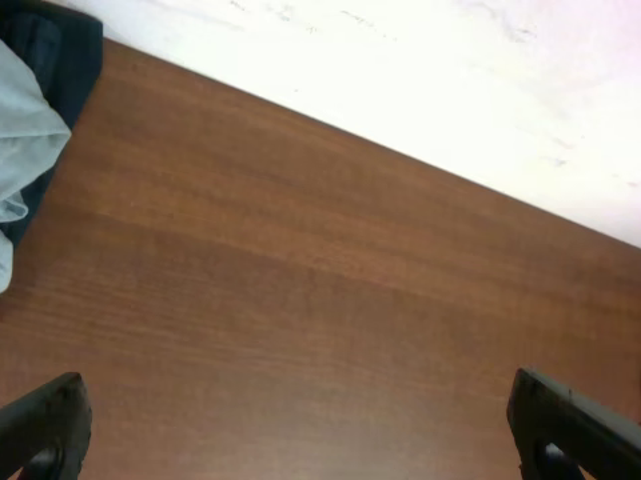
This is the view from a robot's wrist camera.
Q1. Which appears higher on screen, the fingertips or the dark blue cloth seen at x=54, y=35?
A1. the dark blue cloth seen at x=54, y=35

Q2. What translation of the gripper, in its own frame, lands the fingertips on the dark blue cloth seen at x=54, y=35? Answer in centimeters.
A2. left: 18.1 centimeters; up: 6.9 centimeters; forward: 27.4 centimeters

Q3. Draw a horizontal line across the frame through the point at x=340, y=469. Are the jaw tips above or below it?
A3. above

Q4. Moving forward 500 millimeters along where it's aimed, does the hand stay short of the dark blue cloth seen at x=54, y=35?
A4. nope

